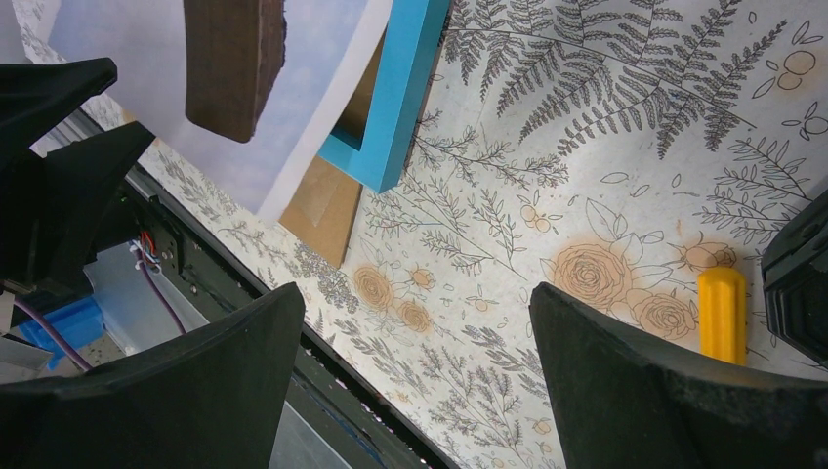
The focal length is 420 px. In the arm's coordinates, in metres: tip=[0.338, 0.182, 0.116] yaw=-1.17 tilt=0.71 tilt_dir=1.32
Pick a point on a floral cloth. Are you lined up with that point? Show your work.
Floral cloth: at (616, 165)
Where the gripper would land, going straight down: (533, 195)
Gap right in the picture ≈ 0.039 m
Gap up in the picture ≈ 0.024 m
Picture right, in the arm's axes = (cos(yaw), sin(yaw)) = (cos(-1.17), sin(-1.17)) = (0.390, -0.921)
Picture up, in the arm's axes = (-sin(yaw), cos(yaw)) = (0.921, 0.390)
Move = gap right × picture right + gap up × picture up = 0.039 × (0.390, -0.921) + 0.024 × (0.921, 0.390) = (0.037, -0.027) m
Target = tip + move = (0.338, 0.182) + (0.037, -0.027) = (0.375, 0.155) m
Length of the move = √(0.037² + (-0.027)²) = 0.046 m
Lined up (within 0.02 m)? 0.046 ≥ 0.02, so no
